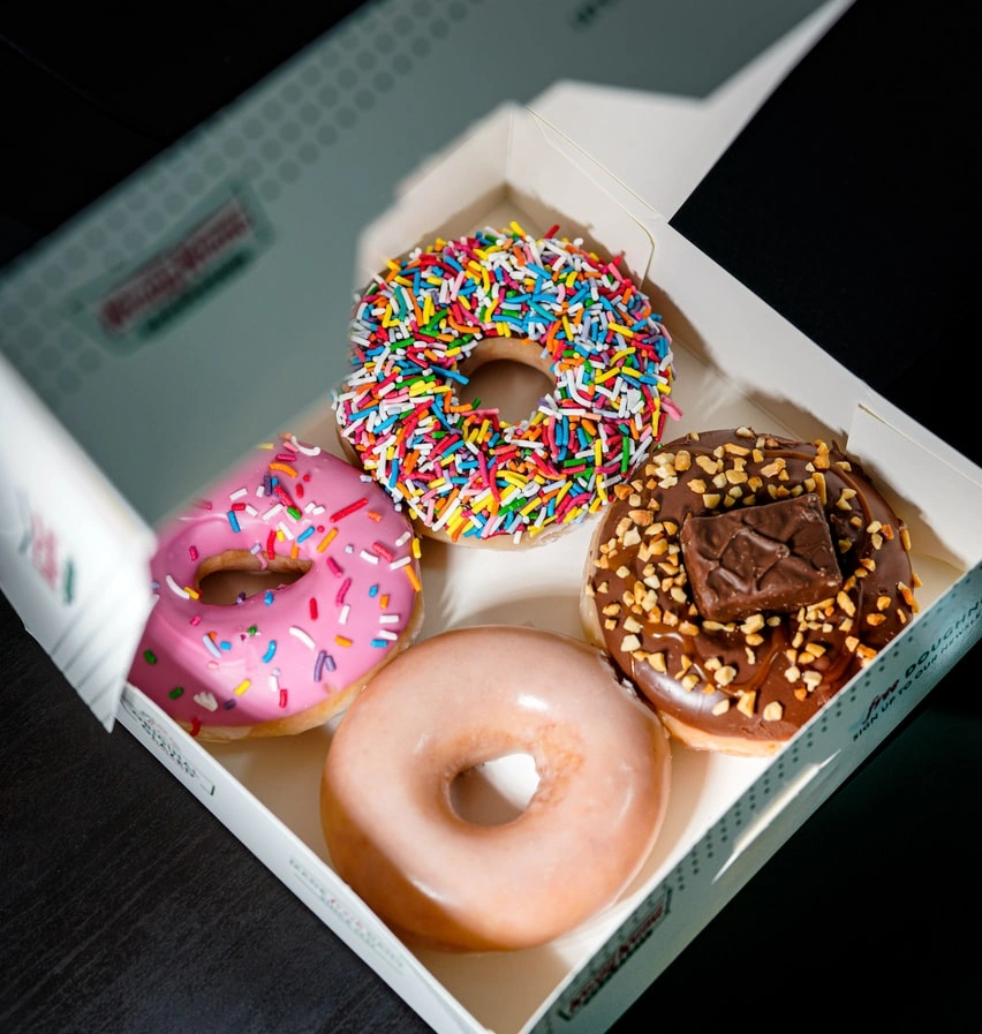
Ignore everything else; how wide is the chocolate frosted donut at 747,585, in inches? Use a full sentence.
A gripper closing on the chocolate frosted donut at 747,585 needs an opening of about 3.1 inches.
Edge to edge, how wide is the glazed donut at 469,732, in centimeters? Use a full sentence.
For the glazed donut at 469,732, the width is 8.8 centimeters.
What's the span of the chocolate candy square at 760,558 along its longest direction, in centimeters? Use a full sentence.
The estimated length of the chocolate candy square at 760,558 is 3.7 centimeters.
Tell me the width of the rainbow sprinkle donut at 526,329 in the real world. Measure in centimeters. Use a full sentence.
The rainbow sprinkle donut at 526,329 measures 9.4 centimeters across.
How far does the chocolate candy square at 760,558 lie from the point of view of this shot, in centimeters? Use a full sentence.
Measured from the camera, the chocolate candy square at 760,558 is 48.8 centimeters away.
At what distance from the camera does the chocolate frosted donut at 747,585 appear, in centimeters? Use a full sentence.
The depth of the chocolate frosted donut at 747,585 is 48.6 centimeters.
